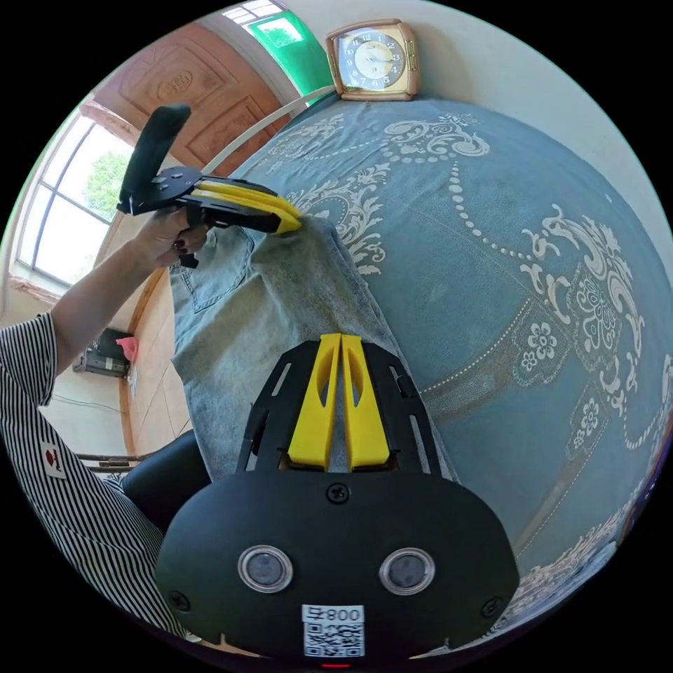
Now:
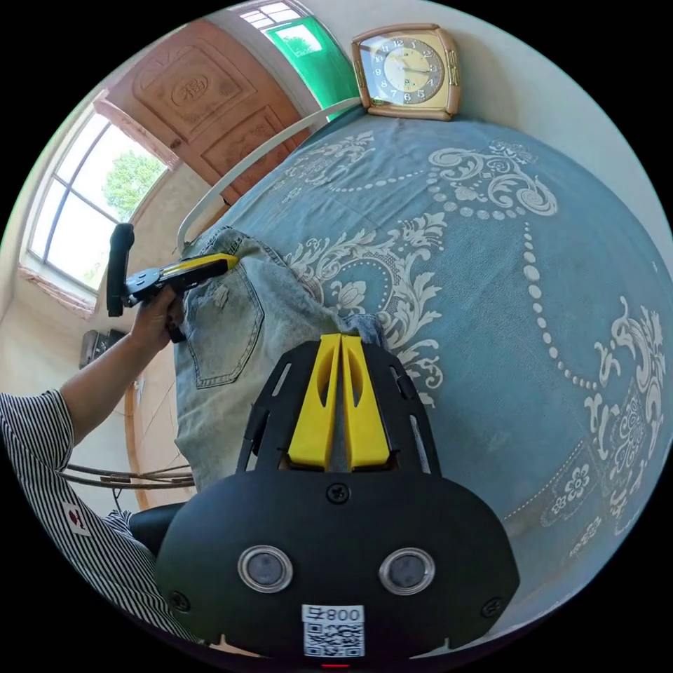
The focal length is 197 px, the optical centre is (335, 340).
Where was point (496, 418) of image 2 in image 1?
[432, 275]
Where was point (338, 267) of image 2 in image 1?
[309, 205]
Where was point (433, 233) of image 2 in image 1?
[379, 175]
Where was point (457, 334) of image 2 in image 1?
[394, 228]
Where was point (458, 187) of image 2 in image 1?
[403, 146]
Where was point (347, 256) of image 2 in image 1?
[316, 198]
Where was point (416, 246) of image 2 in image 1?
[366, 184]
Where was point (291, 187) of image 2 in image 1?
[274, 162]
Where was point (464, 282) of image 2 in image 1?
[399, 199]
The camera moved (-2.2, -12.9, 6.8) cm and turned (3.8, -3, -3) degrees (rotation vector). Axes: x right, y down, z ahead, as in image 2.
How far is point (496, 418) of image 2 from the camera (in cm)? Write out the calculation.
Match in image 1: (432, 275)
Lens distortion: too large to triangulate
Depth by eye ≈ 14.0 cm
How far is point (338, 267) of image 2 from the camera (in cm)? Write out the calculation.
Match in image 1: (309, 205)
Lens distortion: too large to triangulate
Depth by eye ≈ 26.9 cm
